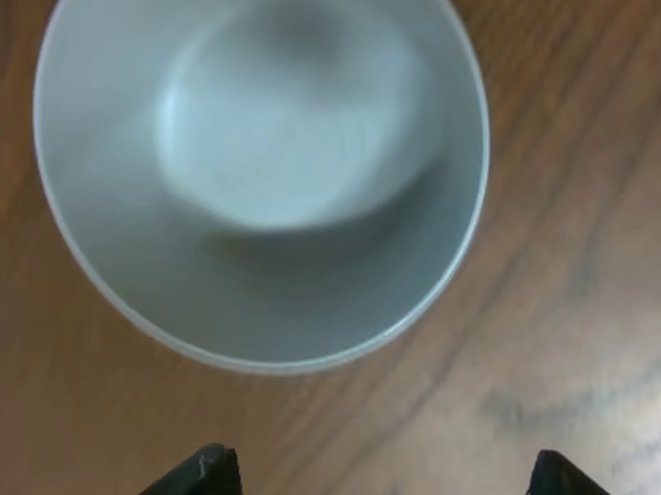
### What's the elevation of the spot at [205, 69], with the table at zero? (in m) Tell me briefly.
It's 0.000 m up.

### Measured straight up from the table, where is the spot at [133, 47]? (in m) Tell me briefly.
It's 0.024 m up.

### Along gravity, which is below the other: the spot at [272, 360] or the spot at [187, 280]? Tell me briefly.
The spot at [187, 280] is lower.

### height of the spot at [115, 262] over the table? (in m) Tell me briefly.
It's 0.040 m up.

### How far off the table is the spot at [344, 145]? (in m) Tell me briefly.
It's 0.000 m up.

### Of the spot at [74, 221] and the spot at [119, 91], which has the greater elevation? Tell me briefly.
It's the spot at [74, 221].

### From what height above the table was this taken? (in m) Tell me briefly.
The camera is at 0.190 m.

